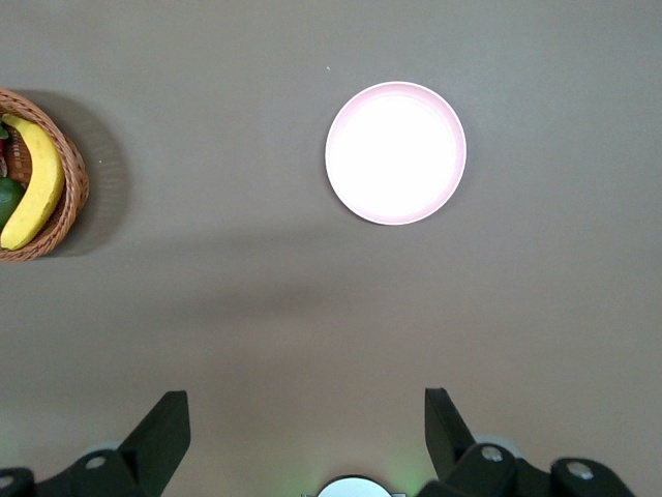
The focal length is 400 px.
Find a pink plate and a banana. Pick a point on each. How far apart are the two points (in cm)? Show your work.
Pink plate: at (396, 144), depth: about 57.2 cm
Banana: at (42, 196), depth: about 56.5 cm
Offset across the image: about 51.0 cm
Depth offset = 57.2 - 56.5 = 0.7 cm
Distance = sqrt(offset across the image^2 + depth offset^2) = sqrt(51.0^2 + 0.7^2) = 51.0 cm
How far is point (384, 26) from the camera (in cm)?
55.0
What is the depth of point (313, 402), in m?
0.669
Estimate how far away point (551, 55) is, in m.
0.544
